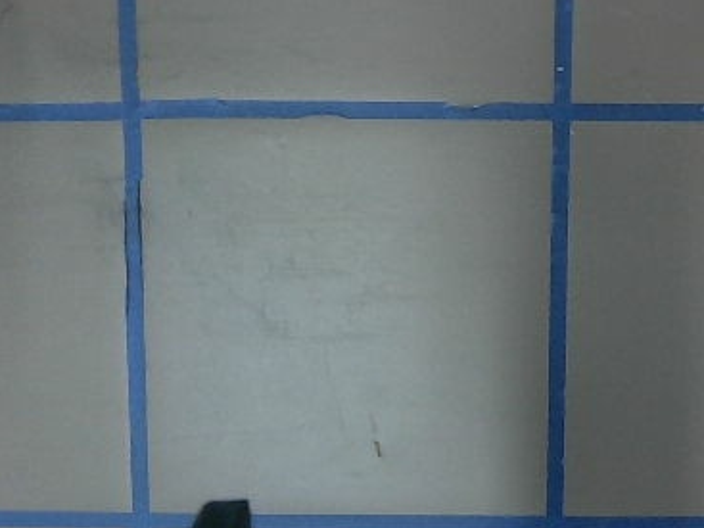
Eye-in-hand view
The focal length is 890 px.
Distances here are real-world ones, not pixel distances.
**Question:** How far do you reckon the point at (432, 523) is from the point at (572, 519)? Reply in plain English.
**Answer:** Straight-line distance, the point at (432, 523) to the point at (572, 519): 82 mm.

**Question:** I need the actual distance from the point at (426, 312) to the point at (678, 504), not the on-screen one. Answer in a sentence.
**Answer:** The 3D distance between the point at (426, 312) and the point at (678, 504) comes to 186 mm.

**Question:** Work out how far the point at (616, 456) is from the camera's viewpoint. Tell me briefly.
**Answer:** The point at (616, 456) is at a depth of 513 mm.

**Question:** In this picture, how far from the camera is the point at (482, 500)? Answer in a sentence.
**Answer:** The camera sees the point at (482, 500) at a depth of 526 mm.

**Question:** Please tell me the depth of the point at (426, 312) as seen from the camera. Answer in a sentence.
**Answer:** The distance from the camera to the point at (426, 312) is 511 mm.

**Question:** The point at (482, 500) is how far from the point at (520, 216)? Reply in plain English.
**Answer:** Straight-line distance, the point at (520, 216) to the point at (482, 500): 168 mm.

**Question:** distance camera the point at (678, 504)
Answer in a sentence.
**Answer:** Looking through the camera, the point at (678, 504) is about 513 mm away.

